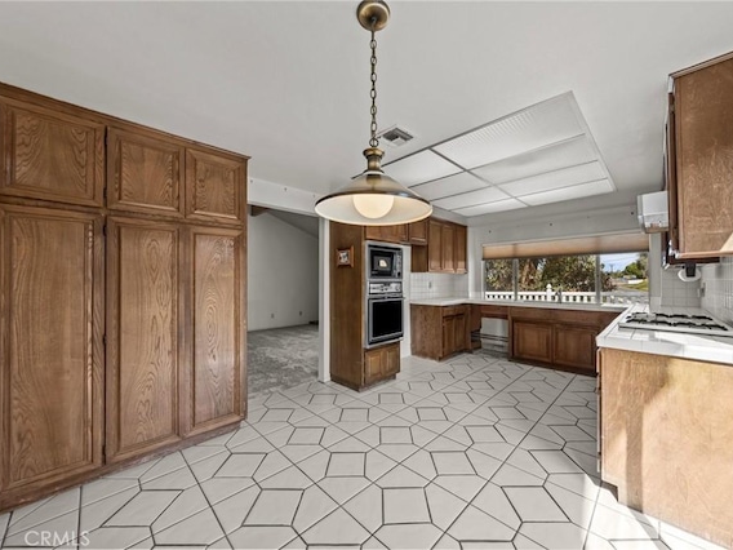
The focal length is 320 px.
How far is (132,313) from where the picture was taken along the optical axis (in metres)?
2.21

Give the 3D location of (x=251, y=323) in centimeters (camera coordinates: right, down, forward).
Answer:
(-280, 118, 798)

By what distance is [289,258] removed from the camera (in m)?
9.04

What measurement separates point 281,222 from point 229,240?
21.1 ft

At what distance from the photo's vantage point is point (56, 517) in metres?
1.77

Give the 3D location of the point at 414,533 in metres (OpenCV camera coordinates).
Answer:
(0.24, 1.26, 1.54)

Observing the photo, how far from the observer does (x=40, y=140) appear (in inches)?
75.4

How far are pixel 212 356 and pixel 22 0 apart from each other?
84.2 inches

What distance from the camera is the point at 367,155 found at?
136 centimetres

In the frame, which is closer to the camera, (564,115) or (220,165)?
(564,115)

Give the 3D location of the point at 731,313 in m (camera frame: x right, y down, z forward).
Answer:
(2.62, 0.27, 2.17)

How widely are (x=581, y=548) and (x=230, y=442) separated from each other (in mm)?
2310

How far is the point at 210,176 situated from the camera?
8.55ft

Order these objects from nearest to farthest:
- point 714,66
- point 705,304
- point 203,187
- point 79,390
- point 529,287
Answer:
1. point 714,66
2. point 79,390
3. point 203,187
4. point 705,304
5. point 529,287

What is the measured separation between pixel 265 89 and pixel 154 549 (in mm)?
2369

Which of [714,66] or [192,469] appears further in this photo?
[192,469]

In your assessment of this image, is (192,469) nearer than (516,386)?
Yes

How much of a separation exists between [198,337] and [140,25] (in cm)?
192

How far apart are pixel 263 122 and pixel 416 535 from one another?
8.47ft

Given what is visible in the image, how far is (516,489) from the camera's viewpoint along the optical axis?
1823 millimetres

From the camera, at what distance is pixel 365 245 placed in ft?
11.8

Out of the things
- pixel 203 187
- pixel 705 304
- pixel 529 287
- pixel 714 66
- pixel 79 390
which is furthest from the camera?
pixel 529 287

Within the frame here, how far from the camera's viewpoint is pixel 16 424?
183cm
